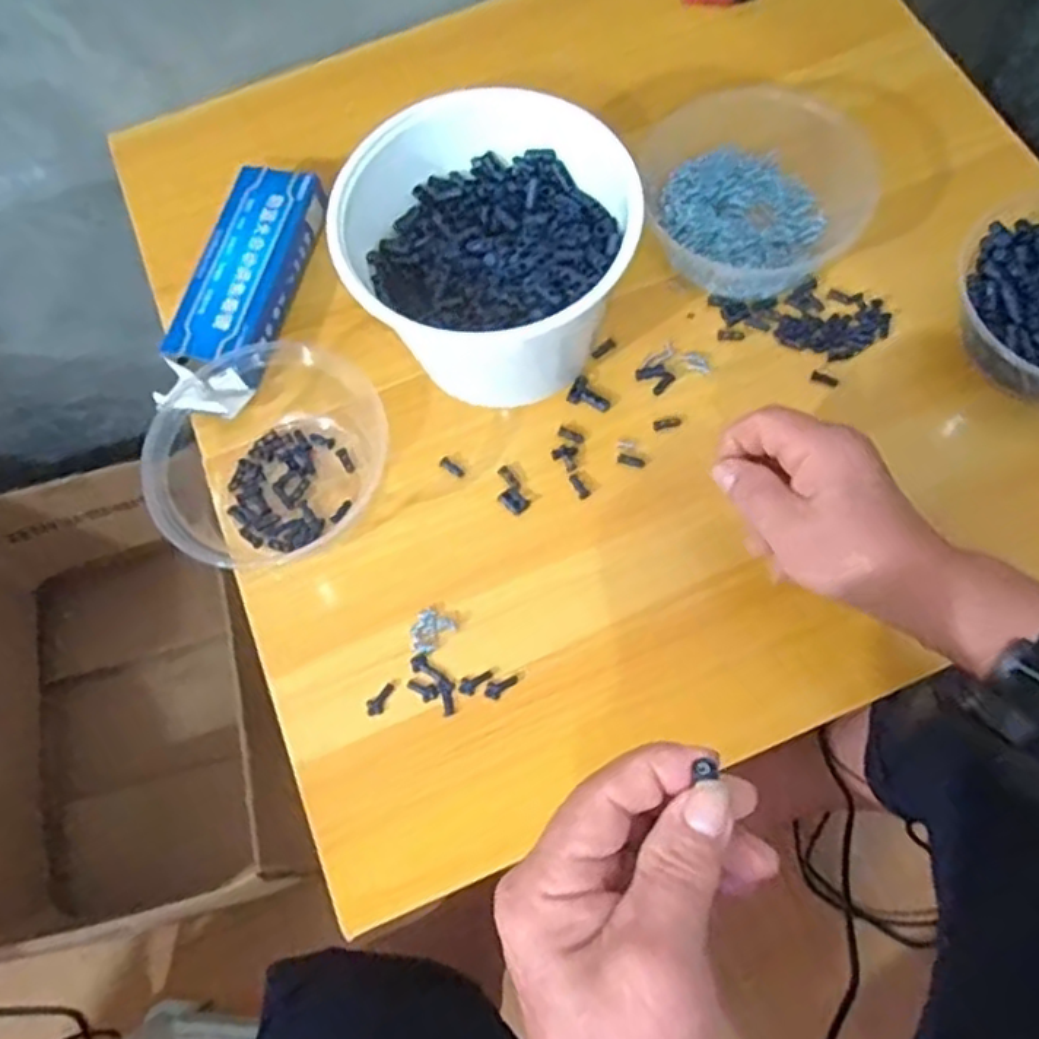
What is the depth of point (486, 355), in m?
0.45
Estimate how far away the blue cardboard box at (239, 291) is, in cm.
55.9
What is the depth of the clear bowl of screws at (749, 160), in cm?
54.7
